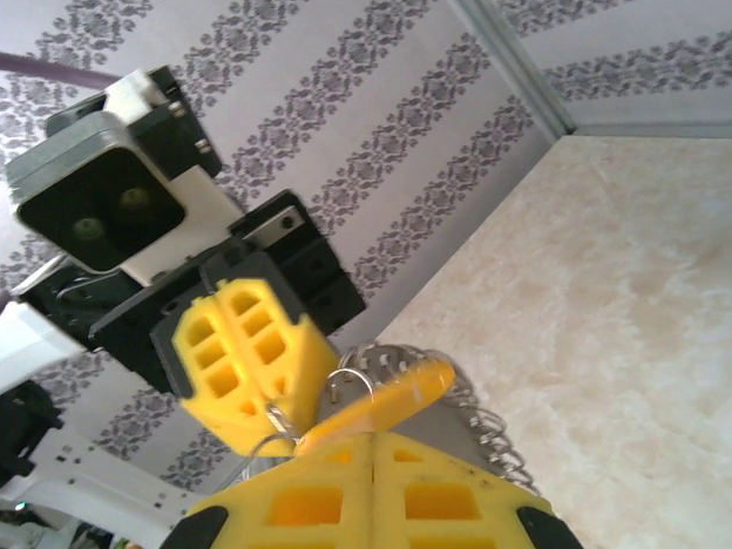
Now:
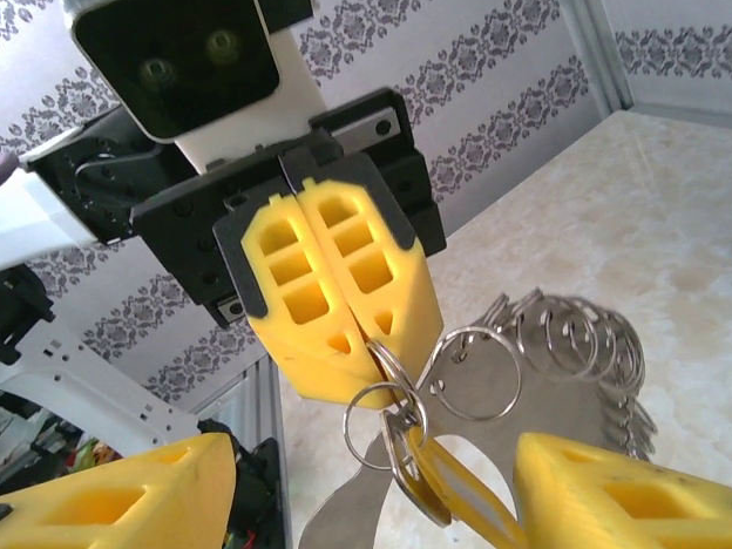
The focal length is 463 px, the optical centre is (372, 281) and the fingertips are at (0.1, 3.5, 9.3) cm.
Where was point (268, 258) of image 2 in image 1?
[193, 349]
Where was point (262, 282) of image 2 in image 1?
[189, 369]
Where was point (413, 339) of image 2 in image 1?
[304, 394]
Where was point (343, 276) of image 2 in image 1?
[249, 354]
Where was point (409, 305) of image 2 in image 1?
[300, 368]
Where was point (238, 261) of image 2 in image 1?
[170, 355]
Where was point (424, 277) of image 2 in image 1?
[310, 343]
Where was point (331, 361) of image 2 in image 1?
[243, 424]
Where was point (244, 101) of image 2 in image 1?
[168, 232]
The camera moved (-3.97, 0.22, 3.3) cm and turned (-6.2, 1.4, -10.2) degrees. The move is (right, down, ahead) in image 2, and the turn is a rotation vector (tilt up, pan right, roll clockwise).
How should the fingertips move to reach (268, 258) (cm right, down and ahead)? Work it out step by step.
Match in image 1: (193, 349)
Lens distortion: small
With the camera's turn undone = (193, 349) rotated by (6.2, -1.4, 10.2) degrees = (176, 265)
Disparity in x = 176 - 268 = -92 px
Pixels from centre = 176 - 372 = -196 px
Depth = (focal length * move right - pixels from centre * move ahead) / disparity = (463 * (-3.97) - (-196) * 3.3) / (-92) = (-1838.11 - (-646.8)) / (-92) = -1191.31 / (-92) = 12.9 cm
Right of the camera = (x - centre x) * depth / focal length = (268 - 372) * 12.9 / 463 = -2.9 cm
Down from the camera = (y - centre y) * depth / focal length = (258 - 281) * 12.9 / 463 = -0.6 cm
From the fingertips = (right, down, depth) - fingertips = (-2.9, -0.6, 12.9) - (0.1, 3.5, 9.3) = (-3.0, -4.1, 3.6) cm
Is that point where the fingertips would close? no
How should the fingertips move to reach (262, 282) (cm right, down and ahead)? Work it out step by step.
Match in image 1: (189, 369)
Lens distortion: small
With the camera's turn undone = (189, 369) rotated by (6.2, -1.4, 10.2) degrees = (170, 284)
Disparity in x = 170 - 262 = -92 px
Pixels from centre = 170 - 372 = -202 px
Depth = (focal length * move right - pixels from centre * move ahead) / disparity = (463 * (-3.97) - (-202) * 3.3) / (-92) = (-1838.11 - (-666.6)) / (-92) = -1171.51 / (-92) = 12.7 cm
Right of the camera = (x - centre x) * depth / focal length = (262 - 372) * 12.7 / 463 = -3.0 cm
Down from the camera = (y - centre y) * depth / focal length = (282 - 281) * 12.7 / 463 = 0.0 cm
From the fingertips = (right, down, depth) - fingertips = (-3.0, 0.0, 12.7) - (0.1, 3.5, 9.3) = (-3.1, -3.5, 3.4) cm
Is that point where the fingertips would close? no
